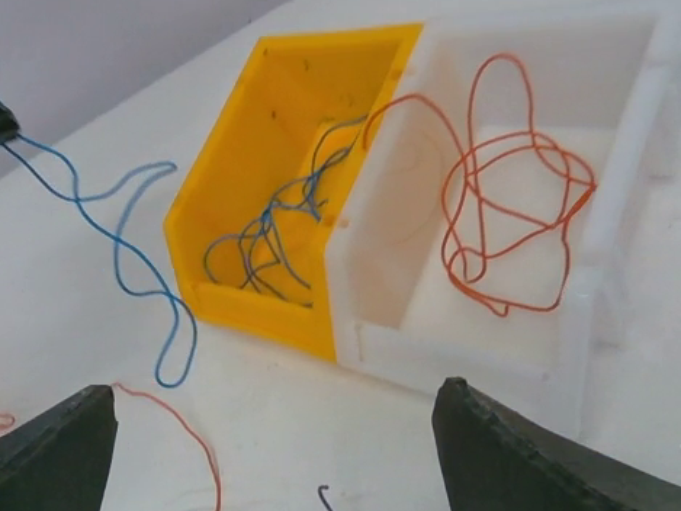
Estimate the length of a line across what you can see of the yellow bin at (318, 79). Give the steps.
Real size ≈ 18.1 cm
Opposite edges: (239, 328), (317, 34)
Size in pixels = √((317 − 239)² + (328 − 34)²) = 304 px
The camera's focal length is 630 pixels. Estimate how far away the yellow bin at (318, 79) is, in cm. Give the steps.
Distance = focal length × real size / size in pixels = 630 × 18.1 / 304 = 37.5 cm
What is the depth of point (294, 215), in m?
0.426
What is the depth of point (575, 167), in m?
0.328
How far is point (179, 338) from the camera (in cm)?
44.2
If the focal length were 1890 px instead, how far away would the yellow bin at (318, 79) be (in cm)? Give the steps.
Distance = focal length × real size / size in pixels = 1890 × 18.1 / 304 = 112.5 cm
